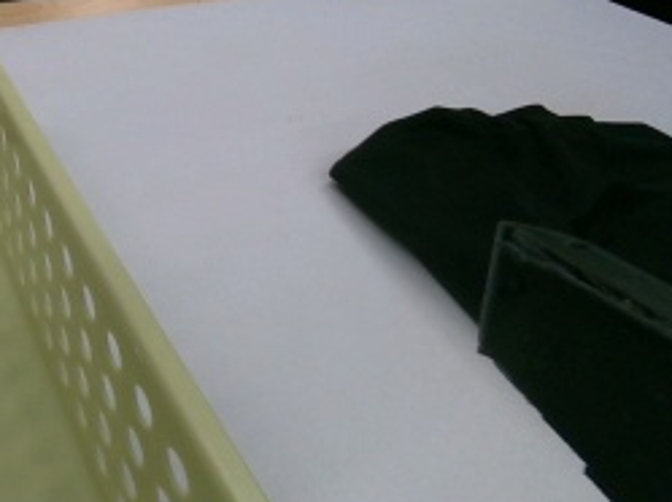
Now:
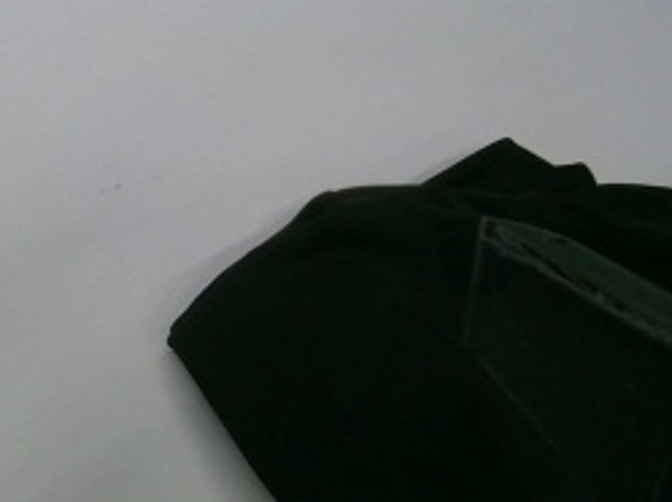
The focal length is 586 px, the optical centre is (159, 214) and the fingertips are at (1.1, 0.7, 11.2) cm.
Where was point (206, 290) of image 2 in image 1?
[355, 147]
